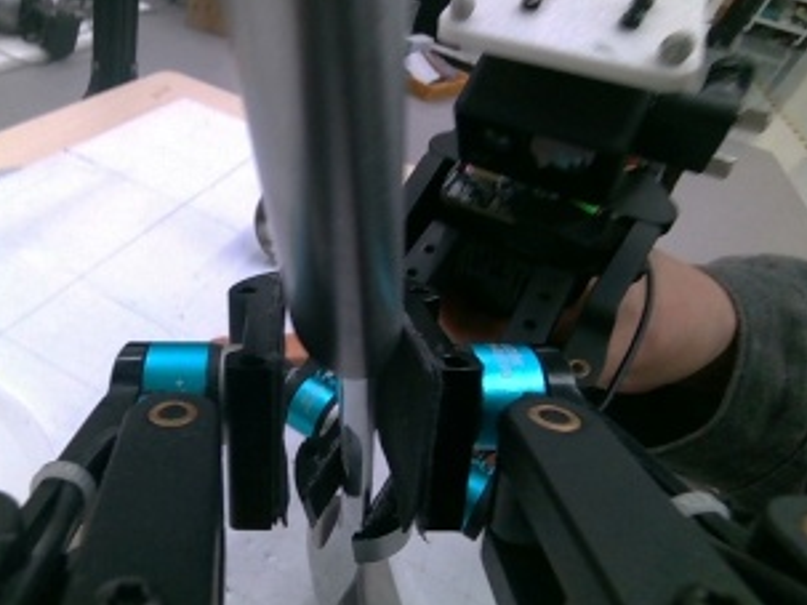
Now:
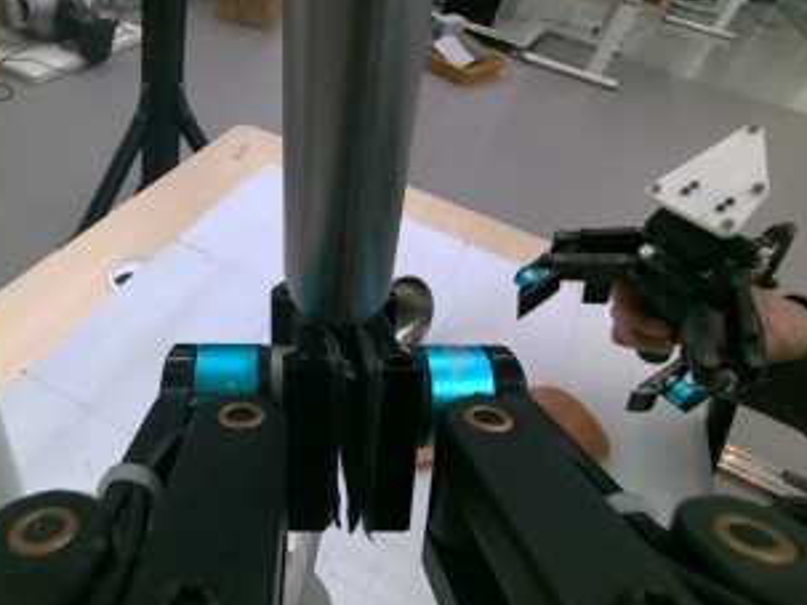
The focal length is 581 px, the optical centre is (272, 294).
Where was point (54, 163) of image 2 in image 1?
hidden
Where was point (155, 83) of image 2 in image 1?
[106, 63]
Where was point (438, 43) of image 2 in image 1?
[405, 61]
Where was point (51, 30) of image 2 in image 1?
[14, 22]
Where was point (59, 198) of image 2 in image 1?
hidden
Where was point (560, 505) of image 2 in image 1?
on the gripper
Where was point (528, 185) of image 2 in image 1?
hidden
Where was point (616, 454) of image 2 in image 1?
hidden
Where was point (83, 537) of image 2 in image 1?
on the gripper
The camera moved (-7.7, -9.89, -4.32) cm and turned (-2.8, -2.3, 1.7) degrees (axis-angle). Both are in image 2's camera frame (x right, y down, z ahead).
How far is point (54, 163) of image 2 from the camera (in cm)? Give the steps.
In image 1: hidden, so can't triangulate
Depth ≈ 176.2 cm
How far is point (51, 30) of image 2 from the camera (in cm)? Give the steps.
In image 1: (14, 22)
Lens distortion: small
Corrected for the turn = (14, 22) rotated by (2.8, 2.3, -1.7) degrees = (27, -1)
Shift in y = -1 − 30 = -31 px
Pixels from centre = -1 − 294 = -295 px
Depth = (focal length × move down − pixels from centre × move ahead) ÷ shift = (581 × (-9.89) − (-295) × (-4.32)) ÷ (-31) = (-5746.09 − 1274.4) ÷ (-31) = -7020.49 ÷ (-31) = 226.5 cm
